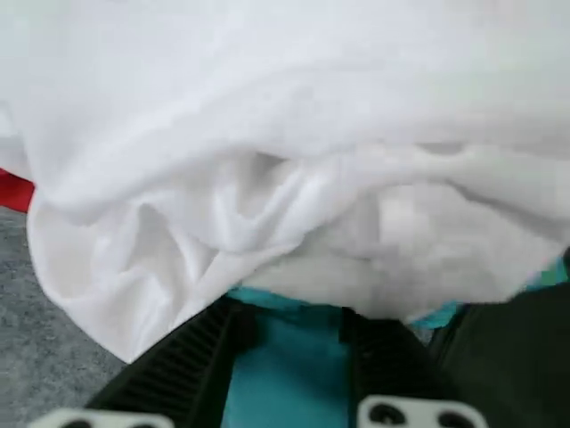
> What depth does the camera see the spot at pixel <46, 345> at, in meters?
The distance between the lens and the spot at pixel <46, 345> is 0.207 m.
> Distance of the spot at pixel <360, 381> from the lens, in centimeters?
The distance between the lens and the spot at pixel <360, 381> is 9.6 cm.
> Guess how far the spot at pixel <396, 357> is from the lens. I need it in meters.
The spot at pixel <396, 357> has a depth from the camera of 0.105 m.
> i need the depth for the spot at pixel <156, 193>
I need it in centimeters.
The range from the camera to the spot at pixel <156, 193> is 12.7 cm.
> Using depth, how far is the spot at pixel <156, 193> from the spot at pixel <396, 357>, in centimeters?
In the real scene, the spot at pixel <156, 193> and the spot at pixel <396, 357> are separated by 8.4 cm, point to point.
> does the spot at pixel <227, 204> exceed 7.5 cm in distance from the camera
Yes.
